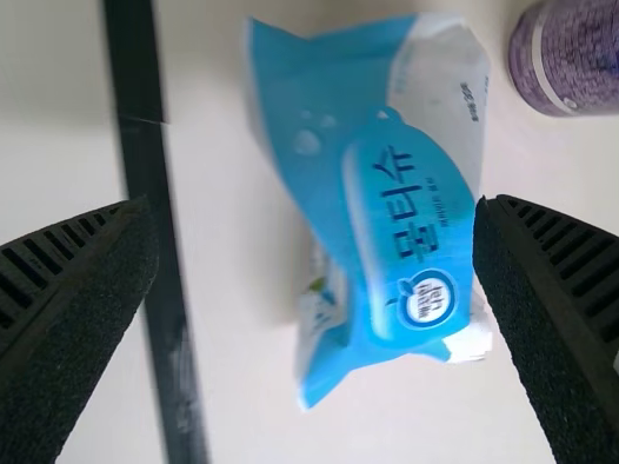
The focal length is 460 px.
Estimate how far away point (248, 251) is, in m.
0.199
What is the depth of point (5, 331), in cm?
7.0
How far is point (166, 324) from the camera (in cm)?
19.5
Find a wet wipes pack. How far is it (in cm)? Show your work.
Pixel: (368, 111)
Edges: (365, 25), (386, 359)
Size in the image = sqrt((386 - 365)^2 + (359 - 25)^2) = 335 px
Real size ≈ 11.3 cm
Distance from the camera = focal length * real size / size in the image = 460 * 11.3 / 335 = 15.5 cm
